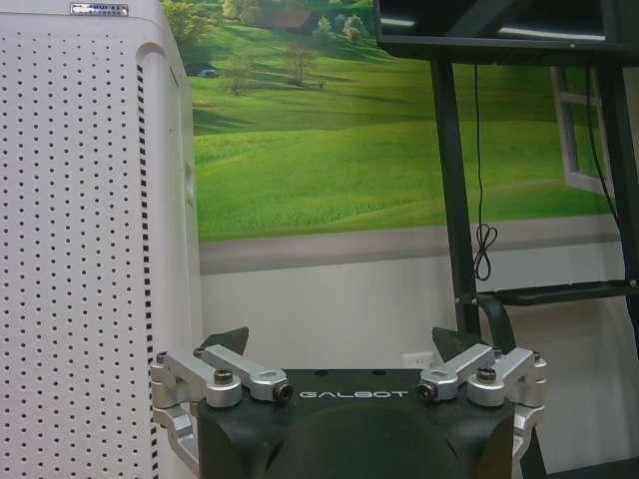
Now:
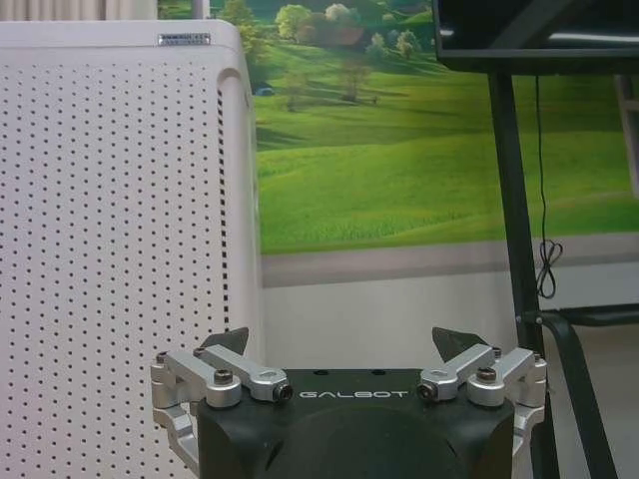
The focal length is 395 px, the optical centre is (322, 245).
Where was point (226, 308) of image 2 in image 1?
[147, 293]
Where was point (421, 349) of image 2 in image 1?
[366, 333]
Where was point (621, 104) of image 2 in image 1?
[556, 95]
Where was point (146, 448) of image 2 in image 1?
[60, 438]
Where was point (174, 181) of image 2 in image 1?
[89, 160]
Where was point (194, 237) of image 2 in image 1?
[112, 218]
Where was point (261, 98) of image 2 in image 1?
[203, 79]
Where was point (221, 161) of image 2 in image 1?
[141, 140]
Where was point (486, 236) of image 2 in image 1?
[429, 221]
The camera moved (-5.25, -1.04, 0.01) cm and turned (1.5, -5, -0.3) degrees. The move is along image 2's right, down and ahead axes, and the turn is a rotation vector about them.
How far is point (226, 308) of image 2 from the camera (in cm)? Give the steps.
In image 1: (147, 293)
Lens distortion: small
Corrected for the turn = (147, 293) rotated by (-1.5, 5, 0.3) degrees = (186, 301)
Parallax in x = 186 - 226 = -40 px
Pixels from centre = 186 - 322 = -136 px
Depth = (focal length · move right - pixels from centre · move ahead) / parallax = (395 · (-5.25) - (-136) · 0.01) / (-40) = (-2073.75 - (-1.36)) / (-40) = -2072.39 / (-40) = 51.8 cm
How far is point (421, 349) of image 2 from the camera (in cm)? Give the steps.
In image 1: (366, 333)
Lens distortion: small
Corrected for the turn = (366, 333) rotated by (-1.5, 5, 0.3) degrees = (401, 346)
Parallax in x = 401 - 421 = -20 px
Pixels from centre = 401 - 322 = 79 px
Depth = (focal length · move right - pixels from centre · move ahead) / parallax = (395 · (-5.25) - 79 · 0.01) / (-20) = (-2073.75 - 0.79) / (-20) = -2074.54 / (-20) = 103.7 cm
